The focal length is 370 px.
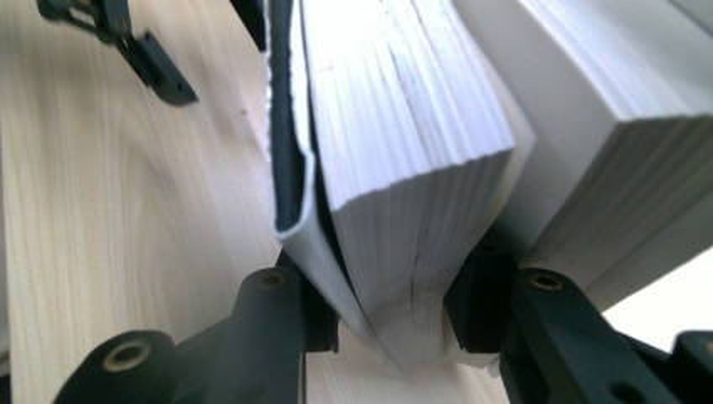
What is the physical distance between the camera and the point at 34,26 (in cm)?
27.3

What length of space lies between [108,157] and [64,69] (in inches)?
3.36

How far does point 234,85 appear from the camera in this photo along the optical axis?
29.5 cm

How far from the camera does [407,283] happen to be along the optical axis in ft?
0.261

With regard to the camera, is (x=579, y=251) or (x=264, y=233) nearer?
(x=579, y=251)

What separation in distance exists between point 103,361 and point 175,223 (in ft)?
0.613

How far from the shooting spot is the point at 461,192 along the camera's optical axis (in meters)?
0.056

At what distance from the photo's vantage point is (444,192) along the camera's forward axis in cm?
5.5

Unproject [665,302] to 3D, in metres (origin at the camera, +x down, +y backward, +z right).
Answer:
(0.083, -0.304, 0.260)

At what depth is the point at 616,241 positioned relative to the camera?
73 millimetres

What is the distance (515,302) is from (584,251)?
21mm

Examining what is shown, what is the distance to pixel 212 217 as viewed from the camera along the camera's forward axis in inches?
9.24

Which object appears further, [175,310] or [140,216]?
[140,216]

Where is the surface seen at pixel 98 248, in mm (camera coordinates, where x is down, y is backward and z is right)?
(26, -208, -147)

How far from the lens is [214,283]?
0.707 ft

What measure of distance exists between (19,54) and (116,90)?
6.9 centimetres

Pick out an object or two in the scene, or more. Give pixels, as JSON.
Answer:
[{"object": "book", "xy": [606, 108]}]

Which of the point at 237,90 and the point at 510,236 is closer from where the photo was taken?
the point at 510,236
